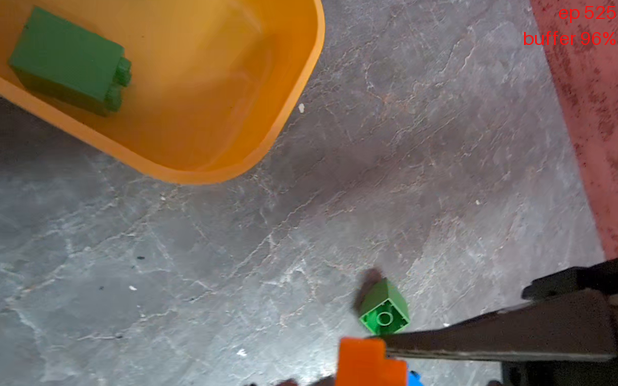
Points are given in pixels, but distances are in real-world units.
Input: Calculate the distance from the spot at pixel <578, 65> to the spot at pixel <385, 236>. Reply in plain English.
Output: The distance separating the spot at pixel <578, 65> and the spot at pixel <385, 236> is roughly 0.495 meters.
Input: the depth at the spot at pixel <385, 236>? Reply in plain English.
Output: Along the camera's viewing axis, the spot at pixel <385, 236> is 0.317 meters out.
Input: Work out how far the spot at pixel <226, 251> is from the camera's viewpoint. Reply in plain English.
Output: The z-distance from the camera to the spot at pixel <226, 251> is 0.257 meters.
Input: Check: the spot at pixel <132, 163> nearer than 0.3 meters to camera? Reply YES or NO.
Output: YES.
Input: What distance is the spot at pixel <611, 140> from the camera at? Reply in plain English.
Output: From where the picture was taken, the spot at pixel <611, 140> is about 0.508 meters away.
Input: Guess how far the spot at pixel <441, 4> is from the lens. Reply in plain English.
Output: The spot at pixel <441, 4> is at a depth of 0.396 meters.
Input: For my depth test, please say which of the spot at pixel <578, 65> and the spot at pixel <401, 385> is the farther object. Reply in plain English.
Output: From the camera's viewpoint, the farther of the spot at pixel <578, 65> and the spot at pixel <401, 385> is the spot at pixel <578, 65>.
